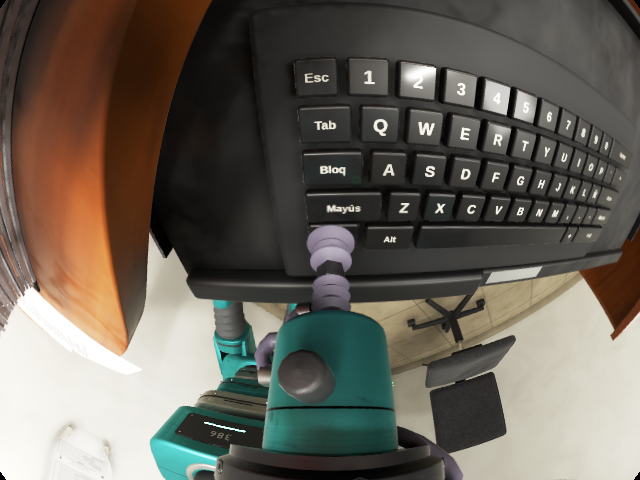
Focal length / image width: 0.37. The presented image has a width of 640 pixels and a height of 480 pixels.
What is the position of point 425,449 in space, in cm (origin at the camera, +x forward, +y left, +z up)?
(3.7, -2.5, -5.0)

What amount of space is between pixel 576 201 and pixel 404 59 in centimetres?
16.5

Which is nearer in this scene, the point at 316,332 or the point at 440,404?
the point at 316,332

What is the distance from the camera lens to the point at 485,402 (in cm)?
90.7

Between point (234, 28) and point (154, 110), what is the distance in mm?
72

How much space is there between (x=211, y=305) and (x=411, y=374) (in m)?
1.856

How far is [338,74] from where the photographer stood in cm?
7.2

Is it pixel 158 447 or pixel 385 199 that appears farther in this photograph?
pixel 158 447

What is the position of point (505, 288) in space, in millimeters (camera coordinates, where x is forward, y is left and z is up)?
(1235, -1243, -325)

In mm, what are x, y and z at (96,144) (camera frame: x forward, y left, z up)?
(27, 41, 17)

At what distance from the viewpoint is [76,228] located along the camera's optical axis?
1.56 inches

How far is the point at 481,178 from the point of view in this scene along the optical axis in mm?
94

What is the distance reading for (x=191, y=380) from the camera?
28.26 inches

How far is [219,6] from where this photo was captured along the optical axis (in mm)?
63

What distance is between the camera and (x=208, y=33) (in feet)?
0.234

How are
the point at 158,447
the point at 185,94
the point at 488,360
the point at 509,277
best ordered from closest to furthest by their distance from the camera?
the point at 185,94 < the point at 509,277 < the point at 158,447 < the point at 488,360

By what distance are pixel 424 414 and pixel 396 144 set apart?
224.0 cm

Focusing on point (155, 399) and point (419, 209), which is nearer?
point (419, 209)

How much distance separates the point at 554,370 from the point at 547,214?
6.828 ft

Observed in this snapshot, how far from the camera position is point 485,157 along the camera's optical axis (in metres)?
0.090

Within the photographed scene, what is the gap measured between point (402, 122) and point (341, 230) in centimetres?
5.8

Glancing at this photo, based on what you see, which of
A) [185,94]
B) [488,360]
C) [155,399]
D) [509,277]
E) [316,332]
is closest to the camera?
[316,332]

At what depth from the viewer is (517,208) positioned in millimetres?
101
